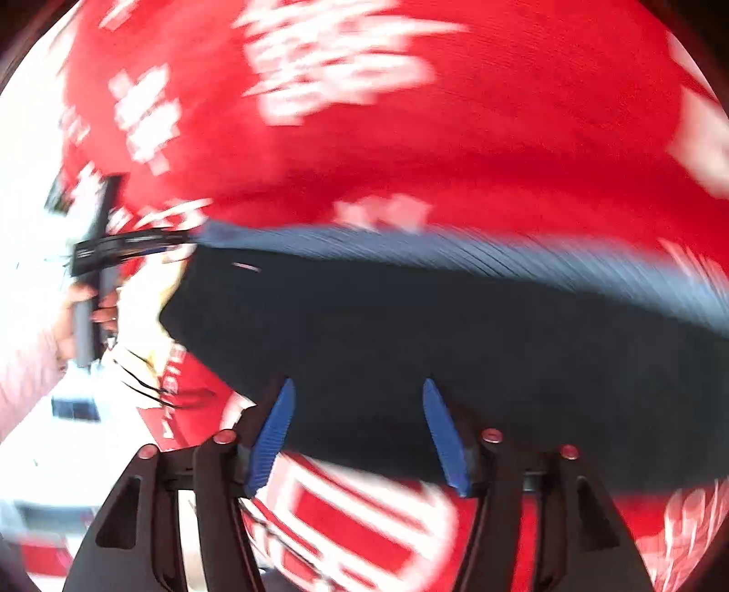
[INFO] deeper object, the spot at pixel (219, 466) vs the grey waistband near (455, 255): grey waistband near (455, 255)
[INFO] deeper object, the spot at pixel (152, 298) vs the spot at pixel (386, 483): spot at pixel (152, 298)
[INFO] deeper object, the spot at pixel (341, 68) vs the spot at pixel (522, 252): spot at pixel (522, 252)
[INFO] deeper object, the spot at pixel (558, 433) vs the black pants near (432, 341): black pants near (432, 341)
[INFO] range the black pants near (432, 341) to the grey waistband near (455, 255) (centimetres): 7
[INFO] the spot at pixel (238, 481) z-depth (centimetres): 6
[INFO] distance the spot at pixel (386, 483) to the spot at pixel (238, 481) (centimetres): 16
